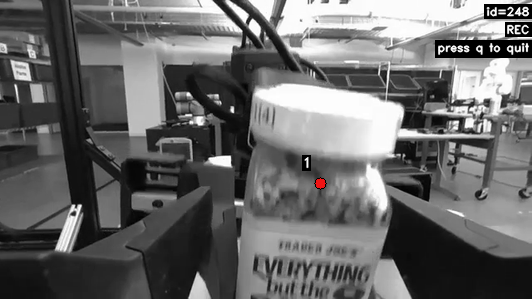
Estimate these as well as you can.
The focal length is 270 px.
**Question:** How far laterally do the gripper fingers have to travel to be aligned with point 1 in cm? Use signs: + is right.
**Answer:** 0.4

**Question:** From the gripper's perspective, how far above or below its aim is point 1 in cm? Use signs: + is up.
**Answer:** 2.3

